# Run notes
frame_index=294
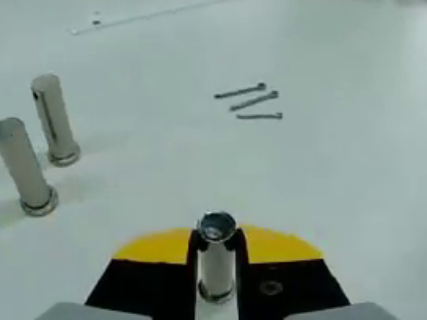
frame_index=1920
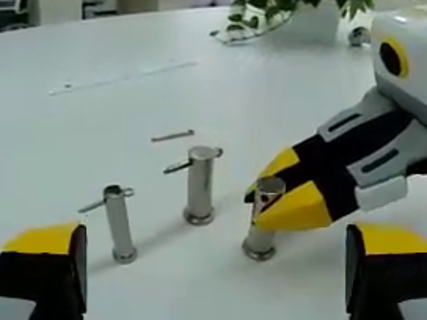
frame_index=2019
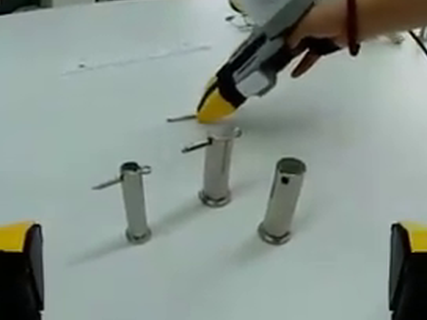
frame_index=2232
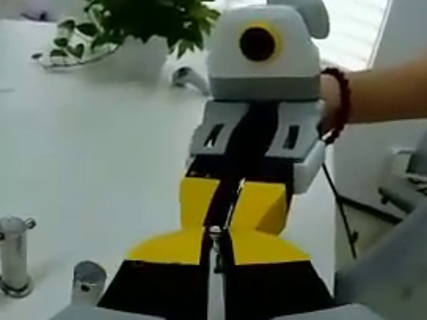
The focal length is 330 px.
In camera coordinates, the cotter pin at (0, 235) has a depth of 17.8 centimetres.
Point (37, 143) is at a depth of 39.7 centimetres.
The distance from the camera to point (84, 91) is 62.6 centimetres.
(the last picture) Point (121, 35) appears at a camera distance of 74.5 centimetres.
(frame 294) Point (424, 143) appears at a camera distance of 26.2 centimetres.
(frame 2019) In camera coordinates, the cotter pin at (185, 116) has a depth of 38.5 centimetres.
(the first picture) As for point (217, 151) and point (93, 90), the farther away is point (93, 90).
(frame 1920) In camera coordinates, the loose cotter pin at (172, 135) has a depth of 38.6 centimetres.
